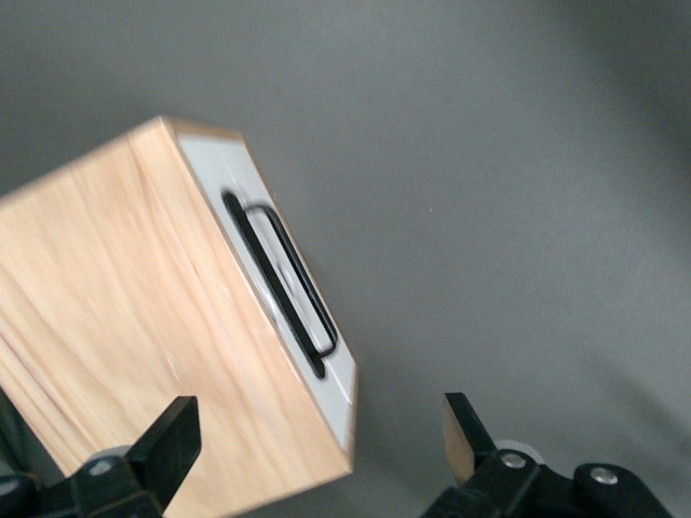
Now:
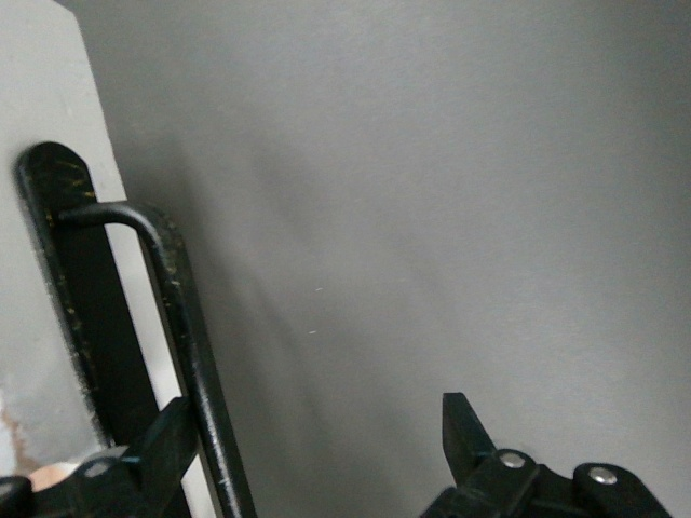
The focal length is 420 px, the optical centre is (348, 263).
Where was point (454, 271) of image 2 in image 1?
[499, 153]
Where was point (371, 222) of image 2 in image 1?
[448, 139]
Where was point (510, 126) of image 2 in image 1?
[509, 66]
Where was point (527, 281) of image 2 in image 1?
[541, 147]
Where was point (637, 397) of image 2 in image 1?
[620, 195]
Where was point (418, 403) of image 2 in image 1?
[498, 234]
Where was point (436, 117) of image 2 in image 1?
[469, 72]
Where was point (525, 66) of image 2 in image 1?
[509, 32]
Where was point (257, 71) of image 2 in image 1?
[369, 76]
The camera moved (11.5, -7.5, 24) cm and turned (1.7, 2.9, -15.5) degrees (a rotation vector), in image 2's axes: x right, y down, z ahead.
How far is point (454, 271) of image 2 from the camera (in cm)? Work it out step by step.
Same point in image 1: (499, 153)
Lens distortion: small
With the camera's turn undone = (499, 153) rotated by (-1.7, -2.9, 15.5) degrees = (496, 208)
Disparity in y = 208 − 271 = -63 px
Pixels from centre = 208 − 263 = -55 px
Depth = (focal length × move down − pixels from centre × move ahead) / disparity = (420 × (-7.5) − (-55) × 24) / (-63) = (-3150 − (-1320)) / (-63) = -1830 / (-63) = 29.0 cm
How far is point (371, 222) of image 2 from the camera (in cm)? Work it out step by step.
Same point in image 1: (448, 139)
Lens distortion: small
With the camera's turn undone = (448, 139) rotated by (-1.7, -2.9, 15.5) degrees = (453, 181)
Disparity in x = 453 − 371 = 82 px
Pixels from centre = 453 − 348 = 105 px
Depth = (focal length × move right − pixels from centre × move ahead) / disparity = (420 × 11.5 − 105 × 24) / 82 = (4830 − 2520) / 82 = 2310 / 82 = 28.2 cm
